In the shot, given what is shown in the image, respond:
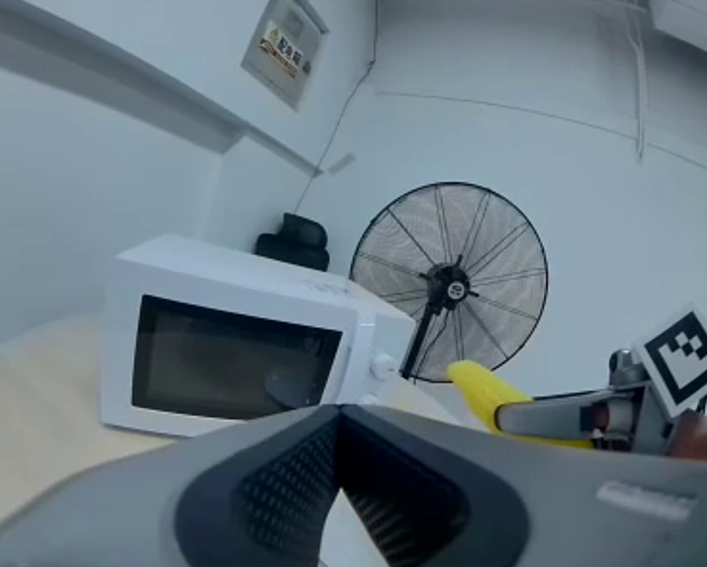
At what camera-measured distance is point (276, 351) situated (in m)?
0.39

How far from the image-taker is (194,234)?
1.26 meters

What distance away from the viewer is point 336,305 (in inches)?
15.73

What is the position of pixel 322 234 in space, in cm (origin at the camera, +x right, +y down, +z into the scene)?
(-18.4, -29.6, 172.4)

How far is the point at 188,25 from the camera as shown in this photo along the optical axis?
715 millimetres

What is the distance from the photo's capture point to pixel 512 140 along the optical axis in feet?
4.70

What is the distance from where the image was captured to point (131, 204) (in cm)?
93.4

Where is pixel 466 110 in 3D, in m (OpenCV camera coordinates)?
(0.688, -1.023, 1.513)

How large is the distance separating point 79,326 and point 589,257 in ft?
6.70

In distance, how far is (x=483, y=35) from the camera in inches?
56.31

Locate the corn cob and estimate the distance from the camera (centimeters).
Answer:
(487, 391), 24.3 centimeters

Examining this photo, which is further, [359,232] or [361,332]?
[359,232]

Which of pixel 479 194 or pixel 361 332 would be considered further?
pixel 479 194

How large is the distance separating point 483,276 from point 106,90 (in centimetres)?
155.9

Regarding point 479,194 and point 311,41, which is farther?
point 311,41

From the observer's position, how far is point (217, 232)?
51.12 inches

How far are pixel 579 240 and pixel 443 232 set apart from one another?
2.899 ft

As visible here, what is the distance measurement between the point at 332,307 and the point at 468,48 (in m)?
2.03
